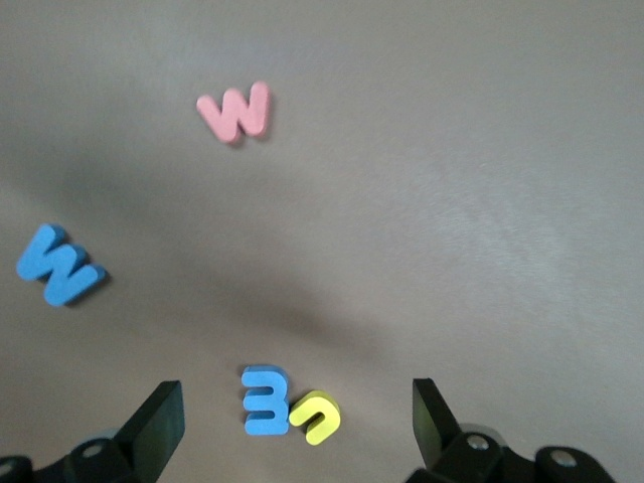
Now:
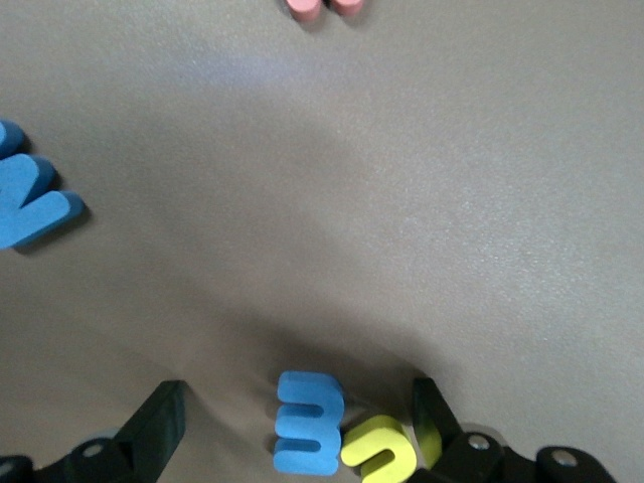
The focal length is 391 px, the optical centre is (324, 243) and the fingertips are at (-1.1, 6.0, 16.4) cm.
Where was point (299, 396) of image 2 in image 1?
[257, 382]
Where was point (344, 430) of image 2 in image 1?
[292, 402]
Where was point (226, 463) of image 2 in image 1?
[215, 434]
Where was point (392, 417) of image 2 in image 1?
[323, 390]
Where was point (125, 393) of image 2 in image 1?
[132, 393]
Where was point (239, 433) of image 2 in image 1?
[221, 411]
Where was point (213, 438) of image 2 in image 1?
[204, 417]
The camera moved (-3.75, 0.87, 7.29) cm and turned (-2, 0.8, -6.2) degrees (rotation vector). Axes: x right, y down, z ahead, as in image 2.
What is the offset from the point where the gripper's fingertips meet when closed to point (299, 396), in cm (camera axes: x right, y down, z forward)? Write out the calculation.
Match in image 1: (257, 382)
Lens distortion: small
Without the rotation = (257, 382) rotated by (2, -0.8, 6.2) degrees = (238, 359)
Disparity in x = 238 - 299 = -61 px
Pixels from centre = 238 - 324 = -86 px
Depth = (focal length * move right - pixels from centre * move ahead) / disparity = (391 * (-3.75) - (-86) * 7.29) / (-61) = (-1466.25 - (-626.94)) / (-61) = -839.31 / (-61) = 13.8 cm
Right of the camera = (x - centre x) * depth / focal length = (299 - 324) * 13.8 / 391 = -0.9 cm
Down from the camera = (y - centre y) * depth / focal length = (396 - 243) * 13.8 / 391 = 5.4 cm
From the fingertips = (right, down, depth) - fingertips = (-0.9, 5.4, 13.8) - (-1.1, 6.0, 16.4) = (0.2, -0.6, -2.6) cm
Would the fingertips close on that exact spot? maybe
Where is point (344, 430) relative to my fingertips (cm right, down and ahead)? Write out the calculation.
Match in image 1: (292, 402)
Lens distortion: small
Without the rotation = (292, 402) rotated by (2, -0.8, 6.2) degrees = (271, 382)
Disparity in x = 271 - 344 = -73 px
Pixels from centre = 271 - 324 = -53 px
Depth = (focal length * move right - pixels from centre * move ahead) / disparity = (391 * (-3.75) - (-53) * 7.29) / (-73) = (-1466.25 - (-386.37)) / (-73) = -1079.88 / (-73) = 14.8 cm
Right of the camera = (x - centre x) * depth / focal length = (344 - 324) * 14.8 / 391 = 0.8 cm
Down from the camera = (y - centre y) * depth / focal length = (430 - 243) * 14.8 / 391 = 7.1 cm
From the fingertips = (right, down, depth) - fingertips = (0.8, 7.1, 14.8) - (-1.1, 6.0, 16.4) = (1.9, 1.1, -1.6) cm
Would the fingertips close on that exact spot? maybe
